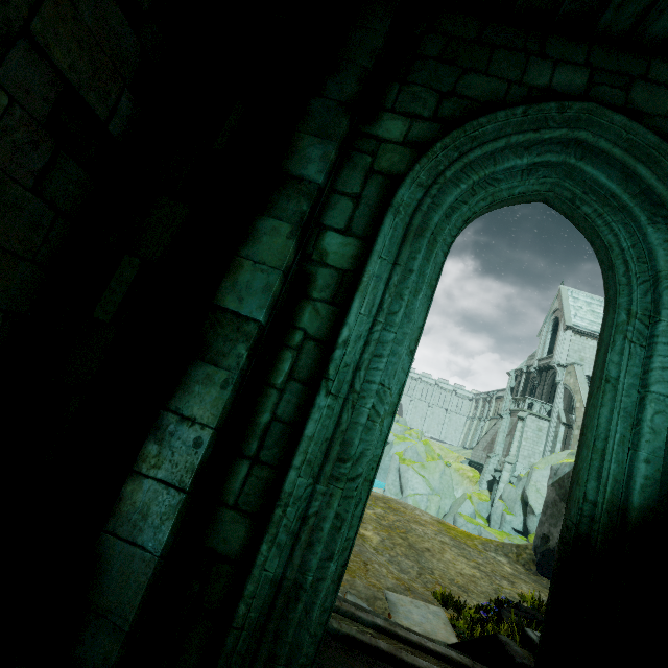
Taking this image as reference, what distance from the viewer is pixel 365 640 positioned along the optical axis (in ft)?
8.64

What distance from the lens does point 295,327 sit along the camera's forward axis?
2.19 meters

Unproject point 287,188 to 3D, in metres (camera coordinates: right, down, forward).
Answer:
(-0.32, -1.00, 2.29)

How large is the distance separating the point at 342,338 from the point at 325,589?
1.55 metres

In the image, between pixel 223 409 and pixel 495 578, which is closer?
pixel 223 409

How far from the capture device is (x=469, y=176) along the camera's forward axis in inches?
102

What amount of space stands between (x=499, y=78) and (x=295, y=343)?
8.57ft

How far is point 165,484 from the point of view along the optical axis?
6.10 ft

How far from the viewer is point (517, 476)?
29500mm

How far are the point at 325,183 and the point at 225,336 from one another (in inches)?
50.0

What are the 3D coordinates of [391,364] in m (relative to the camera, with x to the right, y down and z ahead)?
(0.41, 0.22, 2.35)

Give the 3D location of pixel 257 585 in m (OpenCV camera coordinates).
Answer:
(-0.42, 1.38, 1.83)

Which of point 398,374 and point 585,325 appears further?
point 585,325

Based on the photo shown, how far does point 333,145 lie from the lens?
2355 millimetres

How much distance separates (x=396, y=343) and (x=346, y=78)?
6.59ft

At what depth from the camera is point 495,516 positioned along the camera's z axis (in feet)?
92.5

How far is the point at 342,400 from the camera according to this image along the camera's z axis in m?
2.11

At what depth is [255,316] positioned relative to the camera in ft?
6.81

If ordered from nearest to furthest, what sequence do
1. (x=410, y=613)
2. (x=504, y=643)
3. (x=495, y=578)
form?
(x=504, y=643), (x=410, y=613), (x=495, y=578)

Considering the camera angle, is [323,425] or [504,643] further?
[504,643]

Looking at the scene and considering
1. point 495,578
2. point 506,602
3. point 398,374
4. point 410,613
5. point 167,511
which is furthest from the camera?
point 495,578

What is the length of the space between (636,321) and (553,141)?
4.89ft

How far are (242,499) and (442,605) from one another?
6289 millimetres
